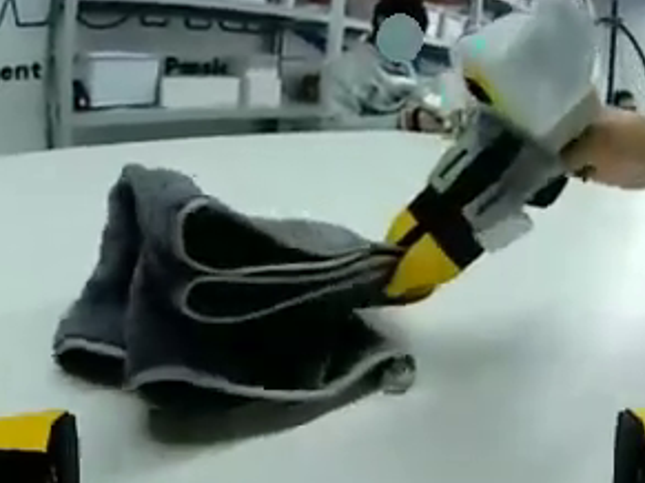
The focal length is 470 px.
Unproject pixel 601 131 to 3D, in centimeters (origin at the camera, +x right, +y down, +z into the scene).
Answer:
(16.2, -6.2, 23.2)

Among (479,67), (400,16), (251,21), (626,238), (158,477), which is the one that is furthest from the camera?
(251,21)

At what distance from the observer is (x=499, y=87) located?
220 millimetres

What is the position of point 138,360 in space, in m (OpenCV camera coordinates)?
(-0.086, 0.056, 0.202)

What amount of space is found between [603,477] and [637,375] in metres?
0.117

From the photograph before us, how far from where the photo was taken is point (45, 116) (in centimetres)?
216.6

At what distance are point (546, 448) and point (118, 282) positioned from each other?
258mm

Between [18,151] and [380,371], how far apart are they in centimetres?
255.9

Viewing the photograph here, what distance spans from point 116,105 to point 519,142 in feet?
7.392

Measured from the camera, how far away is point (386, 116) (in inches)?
64.43

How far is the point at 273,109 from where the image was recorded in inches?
99.04

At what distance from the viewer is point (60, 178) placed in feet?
2.174

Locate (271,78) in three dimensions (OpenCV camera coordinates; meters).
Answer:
(-0.307, -0.956, 2.642)

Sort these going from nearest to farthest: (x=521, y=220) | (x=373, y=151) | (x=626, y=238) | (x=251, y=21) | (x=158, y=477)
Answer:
(x=158, y=477)
(x=521, y=220)
(x=626, y=238)
(x=373, y=151)
(x=251, y=21)

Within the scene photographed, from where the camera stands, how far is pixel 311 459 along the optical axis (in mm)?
209

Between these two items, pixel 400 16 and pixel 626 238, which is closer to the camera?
pixel 626 238

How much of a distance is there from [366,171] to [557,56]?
25.60 inches

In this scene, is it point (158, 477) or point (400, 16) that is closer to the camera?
point (158, 477)

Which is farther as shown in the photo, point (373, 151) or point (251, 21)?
point (251, 21)

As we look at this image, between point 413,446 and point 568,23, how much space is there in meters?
0.227

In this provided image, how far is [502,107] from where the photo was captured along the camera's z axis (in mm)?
231

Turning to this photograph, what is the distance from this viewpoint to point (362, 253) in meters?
0.280

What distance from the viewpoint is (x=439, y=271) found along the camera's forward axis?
0.273 meters
